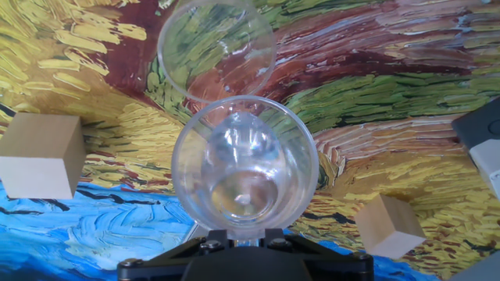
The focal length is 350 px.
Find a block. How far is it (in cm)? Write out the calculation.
Location: (42, 148)
Edge pixels: (41, 197), (43, 115)
Apparent span = sqrt((43 - 41)^2 + (197 - 115)^2) = 82 px
Real span ≈ 8.1 cm
Distance = focal length * real span / apparent span = 350 * 8.1 / 82 = 34.6 cm
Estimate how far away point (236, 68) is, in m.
0.335
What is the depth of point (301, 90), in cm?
36.2
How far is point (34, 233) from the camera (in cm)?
48.7
